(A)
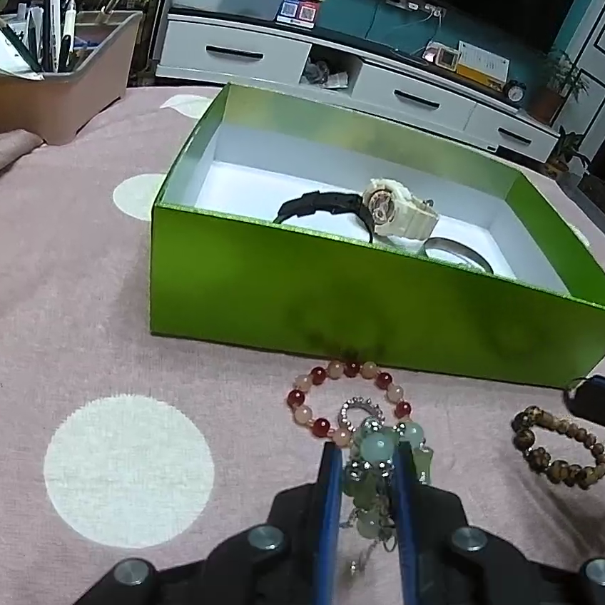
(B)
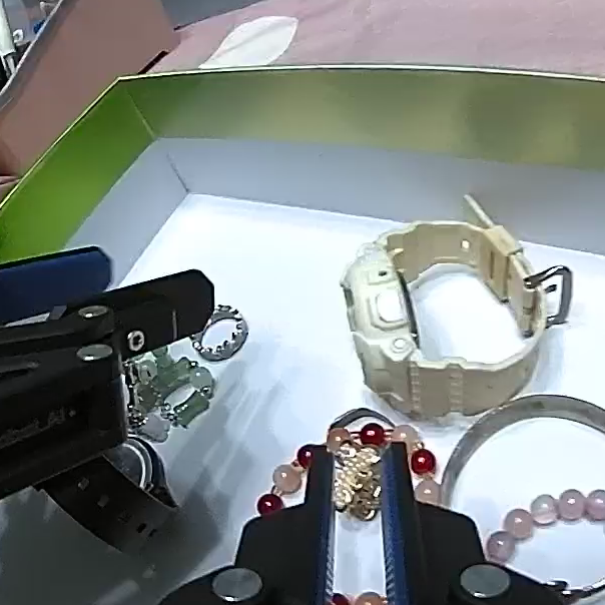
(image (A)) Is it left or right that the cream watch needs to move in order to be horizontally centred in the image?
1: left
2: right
1: left
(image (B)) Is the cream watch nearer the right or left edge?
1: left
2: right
2: right
